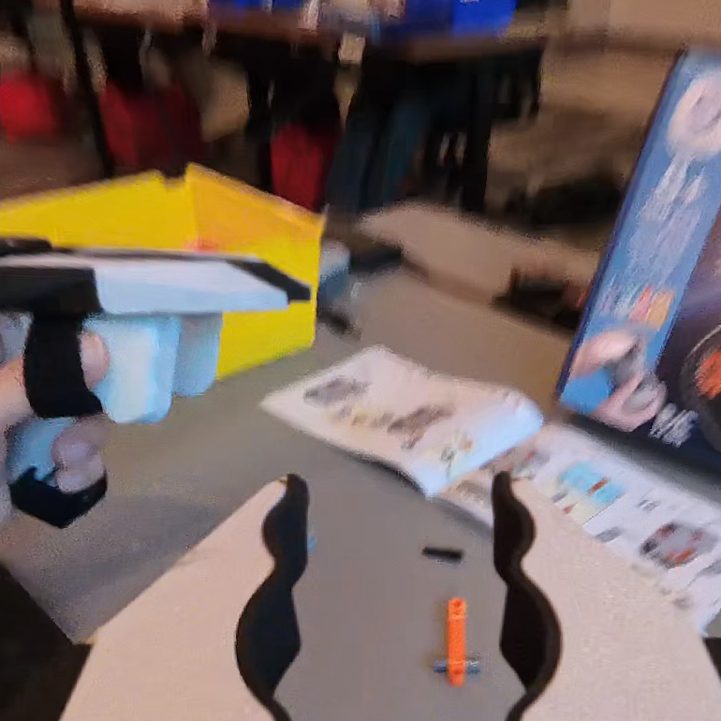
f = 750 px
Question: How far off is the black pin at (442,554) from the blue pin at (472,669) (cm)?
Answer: approx 8.9 centimeters

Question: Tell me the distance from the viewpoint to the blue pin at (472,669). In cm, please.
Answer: That's 35.3 centimeters.

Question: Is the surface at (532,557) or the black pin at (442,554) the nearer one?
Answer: The closer one is the surface at (532,557).

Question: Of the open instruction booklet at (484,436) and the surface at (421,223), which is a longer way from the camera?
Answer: The surface at (421,223) sits farther back.

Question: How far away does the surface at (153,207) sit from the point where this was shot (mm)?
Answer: Close to 772 millimeters.

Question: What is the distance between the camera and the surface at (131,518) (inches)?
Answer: The surface at (131,518) sits about 18.9 inches away.

